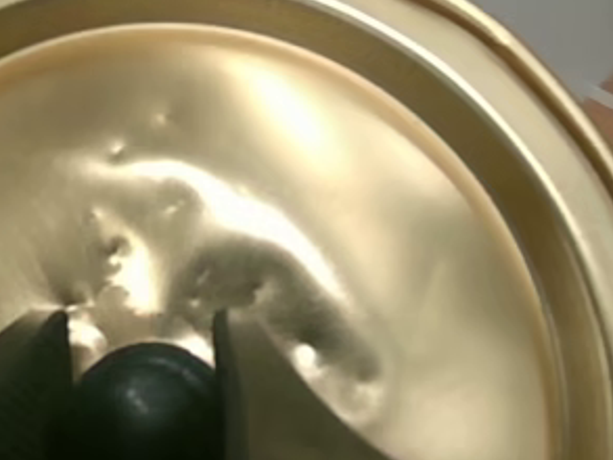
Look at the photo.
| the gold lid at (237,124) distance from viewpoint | 14.2 cm |
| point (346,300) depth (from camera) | 14.3 cm |
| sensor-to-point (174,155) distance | 14.3 cm |
